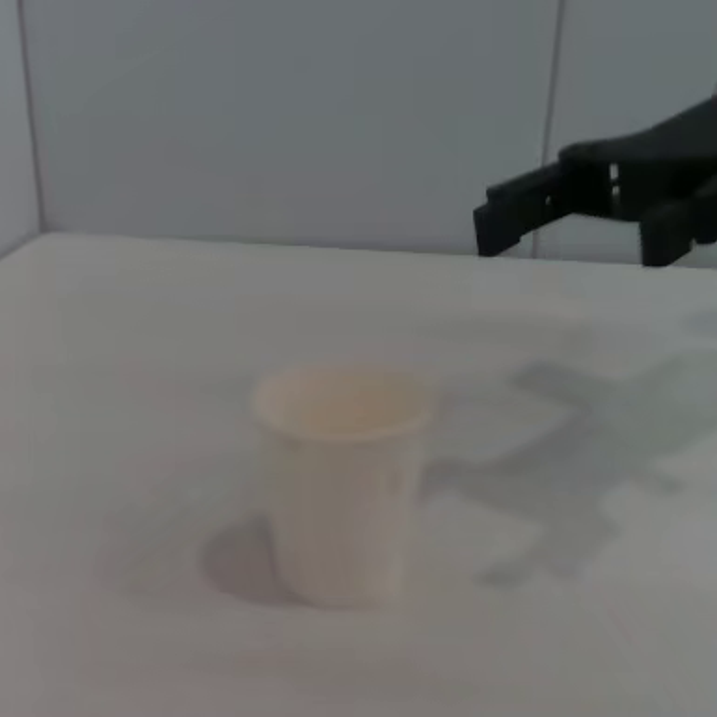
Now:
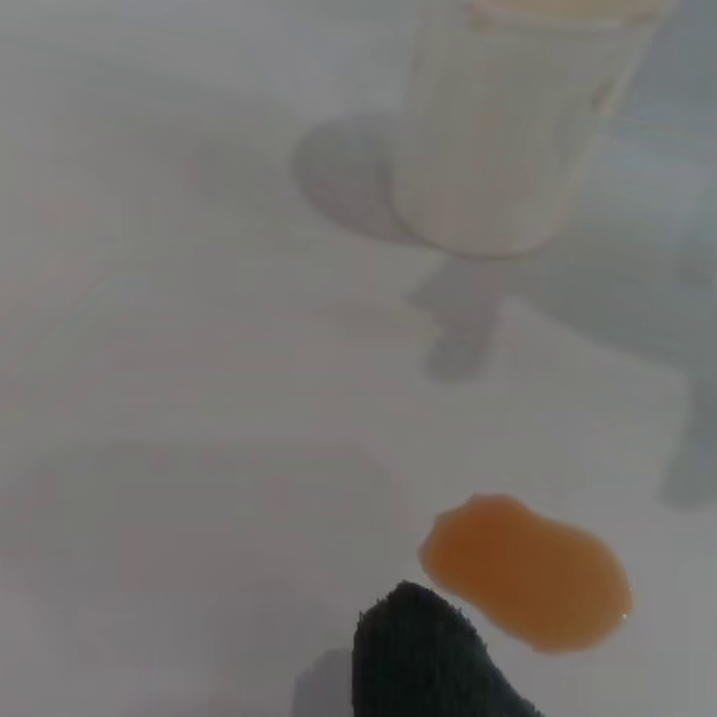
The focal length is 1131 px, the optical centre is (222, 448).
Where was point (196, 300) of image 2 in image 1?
[128, 662]
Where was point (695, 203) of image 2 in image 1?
[520, 552]
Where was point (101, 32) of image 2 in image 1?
[61, 483]
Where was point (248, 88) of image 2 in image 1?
[172, 508]
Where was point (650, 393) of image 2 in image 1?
[484, 694]
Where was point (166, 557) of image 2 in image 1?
out of view
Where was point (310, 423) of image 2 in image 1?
out of view
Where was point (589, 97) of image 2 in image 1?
[390, 483]
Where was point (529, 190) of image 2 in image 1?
[370, 553]
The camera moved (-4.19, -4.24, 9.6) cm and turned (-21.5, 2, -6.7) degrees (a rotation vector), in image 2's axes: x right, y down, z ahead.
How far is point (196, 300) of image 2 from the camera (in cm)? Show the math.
In image 1: (128, 662)
Lens distortion: small
Without the rotation = (128, 662) rotated by (21.5, -2, 6.7) degrees = (88, 218)
Disparity in x = 88 - 196 = -108 px
Pixels from centre = 88 - 222 = -134 px
Depth = (focal length * move right - pixels from centre * move ahead) / disparity = (1131 * (-4.19) - (-134) * 9.6) / (-108) = (-4738.89 - (-1286.4)) / (-108) = -3452.49 / (-108) = 32.0 cm
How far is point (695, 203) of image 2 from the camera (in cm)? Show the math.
In image 1: (520, 552)
Lens distortion: small
Without the rotation = (520, 552) rotated by (21.5, -2, 6.7) degrees = (497, 154)
Disparity in x = 497 - 695 = -198 px
Pixels from centre = 497 - 222 = 275 px
Depth = (focal length * move right - pixels from centre * move ahead) / disparity = (1131 * (-4.19) - 275 * 9.6) / (-198) = (-4738.89 - 2640) / (-198) = -7378.89 / (-198) = 37.3 cm
